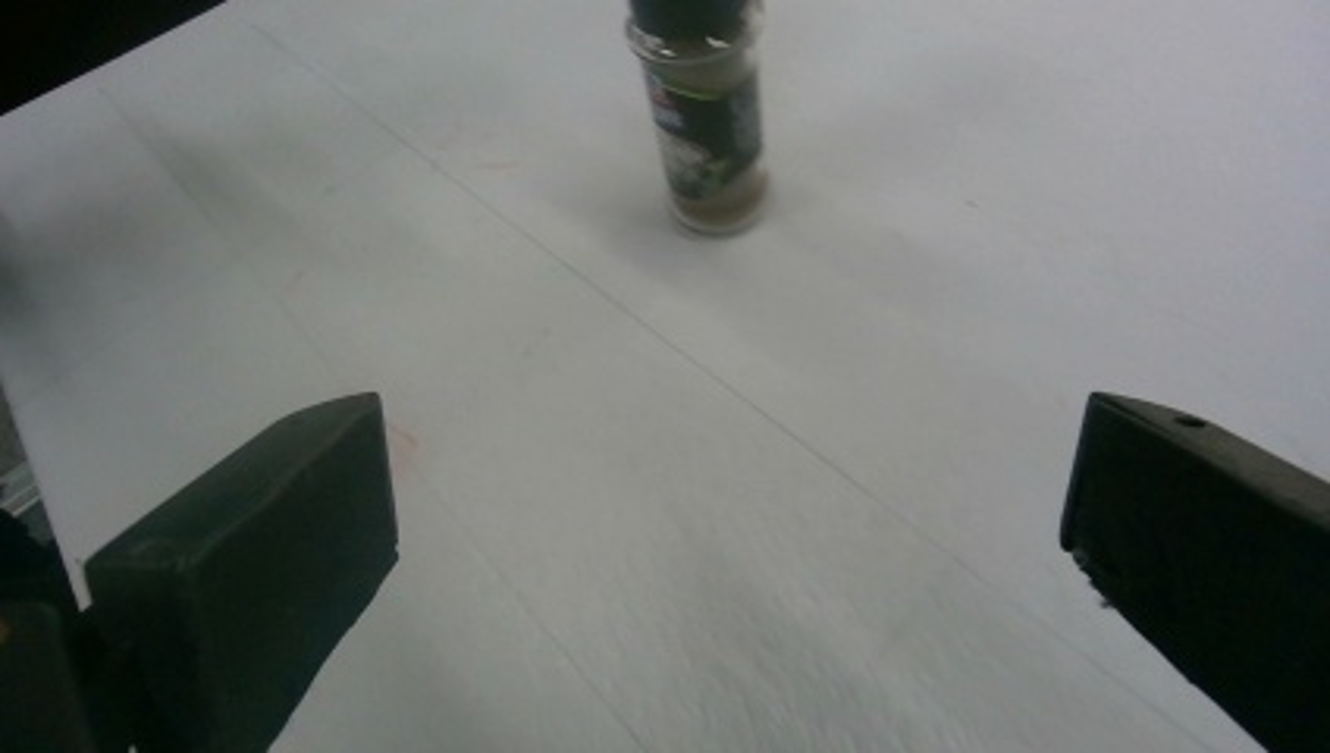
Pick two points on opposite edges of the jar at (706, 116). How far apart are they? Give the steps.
Physical span ≈ 3.6 cm
Opposite edges: (650, 116), (760, 116)
Span in the image = 760 - 650 = 110 px
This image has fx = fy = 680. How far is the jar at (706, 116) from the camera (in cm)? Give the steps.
Depth = focal length × physical span / span in the image = 680 × 3.6 / 110 = 22.3 cm
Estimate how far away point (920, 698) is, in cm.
16.9
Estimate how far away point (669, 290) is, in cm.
25.2
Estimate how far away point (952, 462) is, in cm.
20.0
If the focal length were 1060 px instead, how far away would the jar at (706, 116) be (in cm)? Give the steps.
Depth = focal length × physical span / span in the image = 1060 × 3.6 / 110 = 34.7 cm
